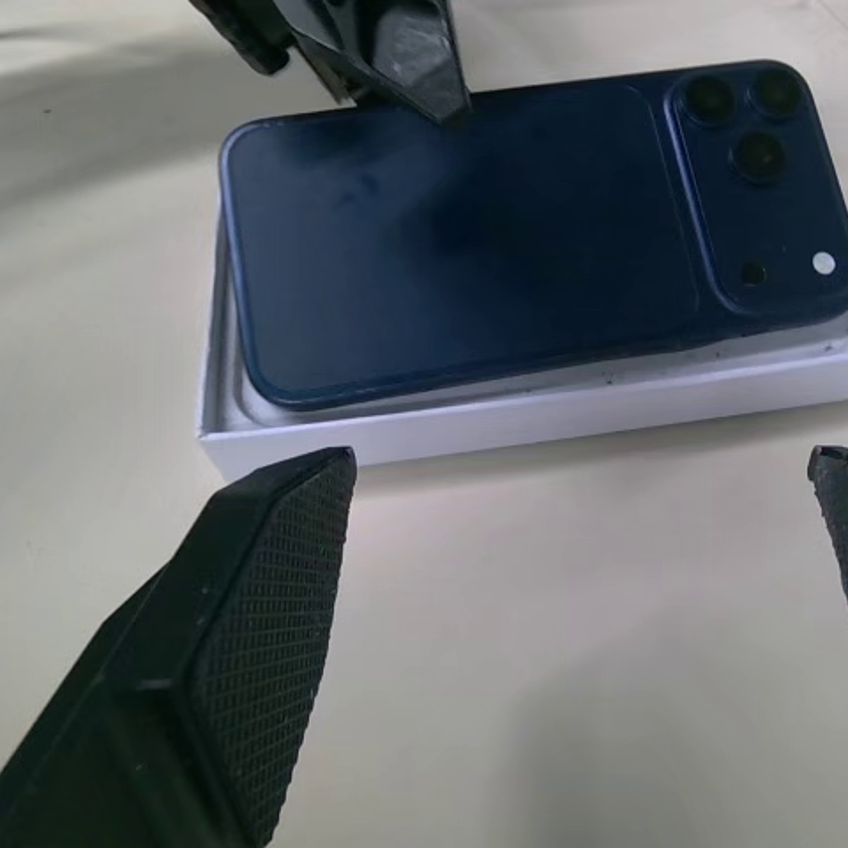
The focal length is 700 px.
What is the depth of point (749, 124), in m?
0.187
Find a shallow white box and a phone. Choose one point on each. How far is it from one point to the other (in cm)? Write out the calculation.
Shallow white box: pixel (836, 361), depth ≈ 17.8 cm
Phone: pixel (651, 212), depth ≈ 17.9 cm
Difference in the image plane ≈ 6.1 cm
Depth difference = 17.9 - 17.8 = 0.1 cm
Distance = √(difference in the image plane² + depth difference²) = √(6.1² + 0.1²) = 6.1 cm
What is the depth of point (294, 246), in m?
0.167
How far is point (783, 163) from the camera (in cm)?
18.5
